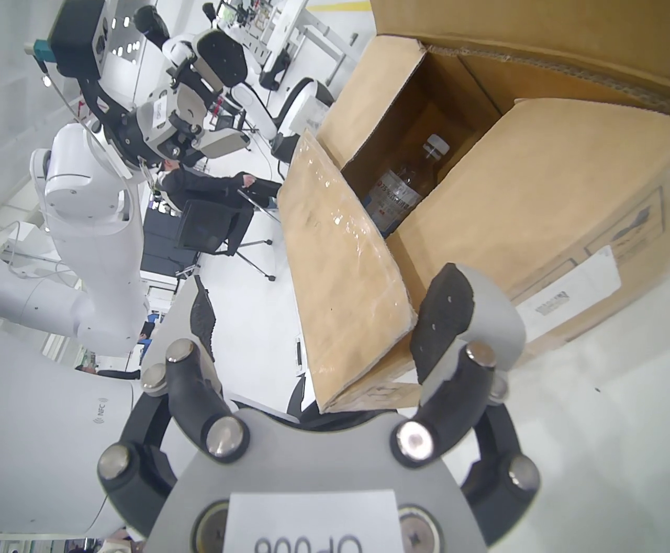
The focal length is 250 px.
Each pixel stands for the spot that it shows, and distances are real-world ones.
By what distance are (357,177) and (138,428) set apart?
0.341 m

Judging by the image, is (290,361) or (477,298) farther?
(290,361)

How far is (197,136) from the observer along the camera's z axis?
22.8 cm

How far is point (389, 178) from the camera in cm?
32.1

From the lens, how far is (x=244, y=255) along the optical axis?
3175 mm

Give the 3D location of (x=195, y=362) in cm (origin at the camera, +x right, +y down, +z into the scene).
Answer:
(-4.0, 2.9, 7.7)

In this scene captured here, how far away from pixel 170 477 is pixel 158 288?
21.422 feet

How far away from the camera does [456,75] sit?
195 millimetres

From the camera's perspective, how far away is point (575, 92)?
4.14 inches

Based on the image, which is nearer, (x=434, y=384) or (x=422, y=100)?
(x=434, y=384)

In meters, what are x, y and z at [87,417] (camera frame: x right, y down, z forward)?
(-0.316, 0.200, 0.308)

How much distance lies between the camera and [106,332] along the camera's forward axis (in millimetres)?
408

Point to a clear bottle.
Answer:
(405, 185)

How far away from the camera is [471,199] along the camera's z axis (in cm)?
14.6

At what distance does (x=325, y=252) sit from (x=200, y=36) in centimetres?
25.1

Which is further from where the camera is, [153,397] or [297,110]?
[297,110]

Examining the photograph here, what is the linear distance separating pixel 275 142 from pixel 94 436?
7.504ft

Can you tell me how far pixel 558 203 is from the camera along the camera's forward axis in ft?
0.314
